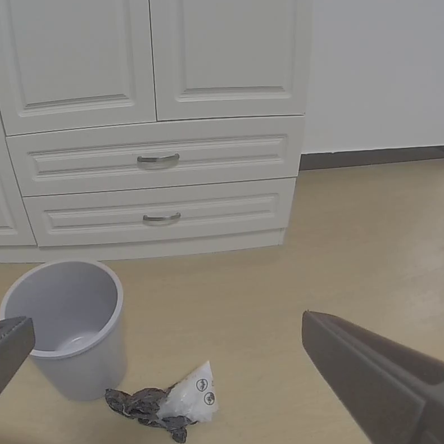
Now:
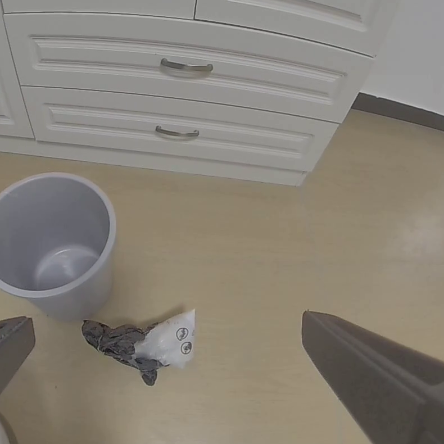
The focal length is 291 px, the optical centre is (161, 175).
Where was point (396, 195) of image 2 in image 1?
[374, 227]
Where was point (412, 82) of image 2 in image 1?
[358, 129]
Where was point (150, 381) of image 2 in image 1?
[181, 439]
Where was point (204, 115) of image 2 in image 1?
[182, 197]
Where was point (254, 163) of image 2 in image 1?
[235, 232]
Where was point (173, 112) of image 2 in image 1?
[155, 200]
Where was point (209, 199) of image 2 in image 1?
[203, 273]
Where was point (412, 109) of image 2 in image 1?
[367, 152]
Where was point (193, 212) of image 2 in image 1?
[190, 286]
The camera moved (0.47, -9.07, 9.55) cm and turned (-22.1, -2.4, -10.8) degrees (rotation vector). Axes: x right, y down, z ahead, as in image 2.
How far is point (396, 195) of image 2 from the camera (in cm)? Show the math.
Same point in image 1: (374, 227)
Lens distortion: too large to triangulate
Depth by eye ≈ 86.4 cm
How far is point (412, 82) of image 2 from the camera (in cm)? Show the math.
Same point in image 1: (358, 129)
Lens distortion: too large to triangulate
Depth by eye ≈ 103.1 cm
